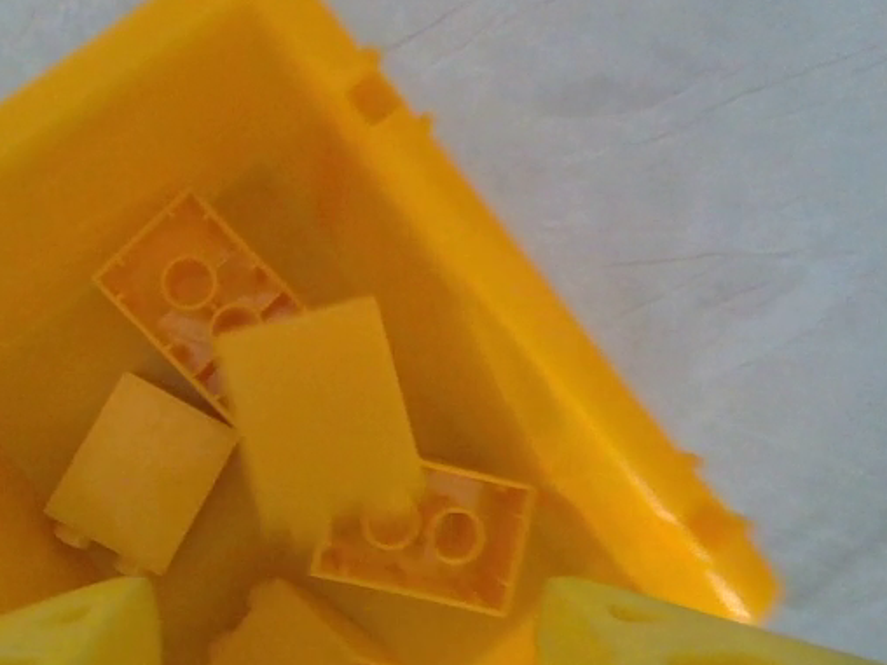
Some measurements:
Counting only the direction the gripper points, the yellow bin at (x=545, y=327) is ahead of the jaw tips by 0.037 metres.
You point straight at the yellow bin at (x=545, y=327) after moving 0.033 metres right and 0.026 metres up.
